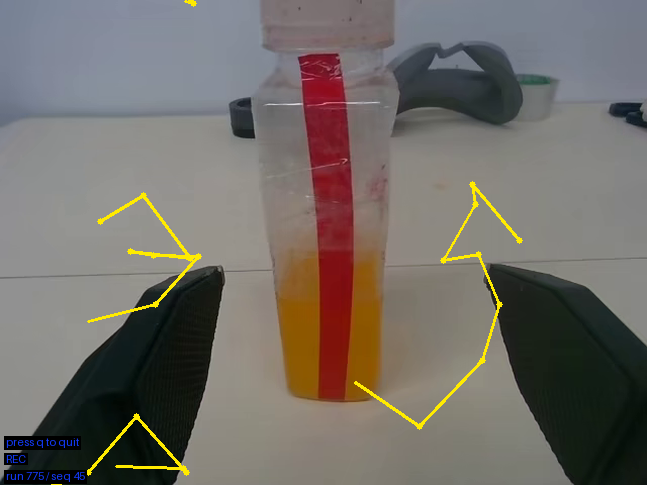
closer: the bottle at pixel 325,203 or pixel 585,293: pixel 585,293
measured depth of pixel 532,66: 568 mm
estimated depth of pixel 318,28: 111 mm
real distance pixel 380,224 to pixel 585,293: 66 mm
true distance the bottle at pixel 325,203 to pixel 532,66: 585 mm
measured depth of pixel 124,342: 65 mm
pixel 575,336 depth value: 69 mm
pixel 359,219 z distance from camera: 129 mm
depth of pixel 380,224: 131 mm
